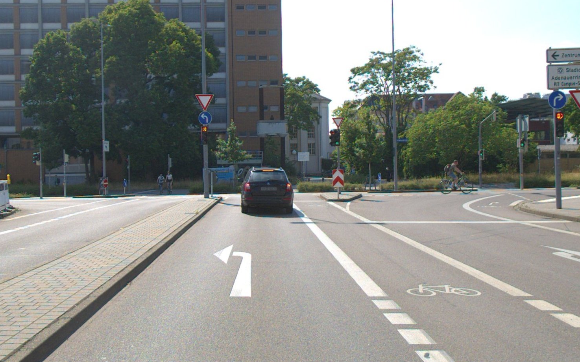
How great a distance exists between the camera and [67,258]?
31.5 feet

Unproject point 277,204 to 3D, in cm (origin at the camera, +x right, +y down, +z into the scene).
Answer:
(-41, 72, 2066)

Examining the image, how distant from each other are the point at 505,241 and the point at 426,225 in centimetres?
383

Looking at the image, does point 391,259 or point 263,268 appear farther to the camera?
point 391,259

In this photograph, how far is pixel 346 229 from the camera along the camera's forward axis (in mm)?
15639

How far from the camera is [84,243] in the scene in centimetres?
1262

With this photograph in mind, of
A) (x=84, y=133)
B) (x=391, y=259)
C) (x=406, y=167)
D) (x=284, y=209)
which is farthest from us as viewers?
(x=406, y=167)

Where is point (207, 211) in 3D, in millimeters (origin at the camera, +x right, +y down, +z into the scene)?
(-2729, 966, 21058)

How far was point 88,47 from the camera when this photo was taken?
247ft

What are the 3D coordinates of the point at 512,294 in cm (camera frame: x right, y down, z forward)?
(265, 129, 766)

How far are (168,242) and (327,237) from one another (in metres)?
3.63

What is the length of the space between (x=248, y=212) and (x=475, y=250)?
1013cm

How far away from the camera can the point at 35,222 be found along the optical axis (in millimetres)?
18691

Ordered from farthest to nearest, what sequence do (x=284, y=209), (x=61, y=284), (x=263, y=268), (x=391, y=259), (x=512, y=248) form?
(x=284, y=209) > (x=512, y=248) > (x=391, y=259) > (x=263, y=268) > (x=61, y=284)

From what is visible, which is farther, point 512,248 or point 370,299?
point 512,248

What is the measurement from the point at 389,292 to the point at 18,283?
4.44m

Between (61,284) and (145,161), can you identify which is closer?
(61,284)

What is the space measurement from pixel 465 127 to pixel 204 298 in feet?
176

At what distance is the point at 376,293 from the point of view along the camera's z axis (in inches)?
307

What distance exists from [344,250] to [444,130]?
160 feet

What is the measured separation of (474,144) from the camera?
56950 millimetres

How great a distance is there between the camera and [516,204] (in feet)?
83.4

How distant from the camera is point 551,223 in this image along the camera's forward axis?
17486mm
